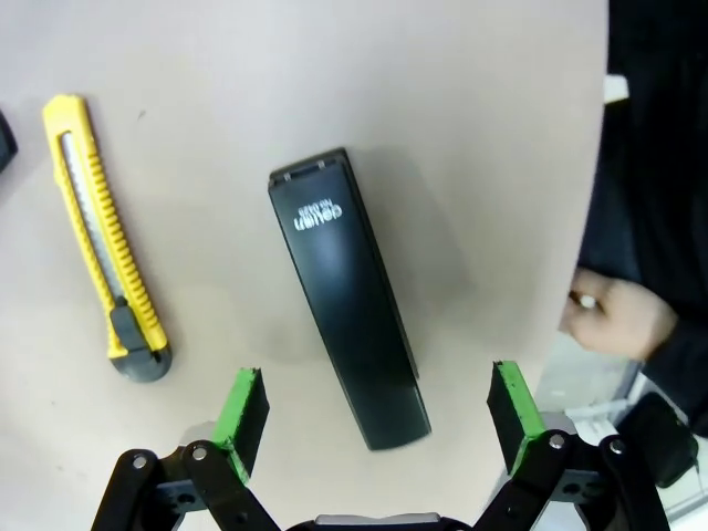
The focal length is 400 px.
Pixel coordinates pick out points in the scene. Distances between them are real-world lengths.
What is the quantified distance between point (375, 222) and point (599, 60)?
134 mm

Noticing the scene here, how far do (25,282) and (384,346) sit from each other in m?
0.193

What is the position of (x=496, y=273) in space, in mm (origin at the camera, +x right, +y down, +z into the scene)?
(68, 0, 184)

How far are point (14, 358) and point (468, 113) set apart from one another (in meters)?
0.291

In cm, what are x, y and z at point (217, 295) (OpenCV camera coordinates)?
(-6.3, 1.0, 17.9)

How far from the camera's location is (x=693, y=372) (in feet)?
0.709

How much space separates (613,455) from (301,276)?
0.110m

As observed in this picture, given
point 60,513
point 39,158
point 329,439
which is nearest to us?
point 39,158

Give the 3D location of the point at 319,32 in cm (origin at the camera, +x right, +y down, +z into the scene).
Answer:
(-1.4, -9.5, 13.9)

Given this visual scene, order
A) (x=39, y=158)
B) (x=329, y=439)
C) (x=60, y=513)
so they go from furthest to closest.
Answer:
1. (x=60, y=513)
2. (x=329, y=439)
3. (x=39, y=158)

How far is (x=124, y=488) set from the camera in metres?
0.078

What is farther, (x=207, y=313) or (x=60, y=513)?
(x=60, y=513)

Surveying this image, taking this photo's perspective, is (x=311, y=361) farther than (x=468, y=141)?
Yes

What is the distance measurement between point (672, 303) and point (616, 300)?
1.85 inches

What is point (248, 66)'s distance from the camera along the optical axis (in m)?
0.143

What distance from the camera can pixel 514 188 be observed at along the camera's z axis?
0.553 feet

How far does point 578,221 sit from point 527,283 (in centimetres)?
4.1

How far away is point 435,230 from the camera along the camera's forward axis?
6.86 inches

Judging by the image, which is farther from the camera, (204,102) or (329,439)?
(329,439)

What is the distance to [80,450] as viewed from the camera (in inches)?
8.56

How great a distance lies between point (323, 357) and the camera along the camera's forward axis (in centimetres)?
19.5

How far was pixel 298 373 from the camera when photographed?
19.8 centimetres

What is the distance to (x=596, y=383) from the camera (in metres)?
1.503
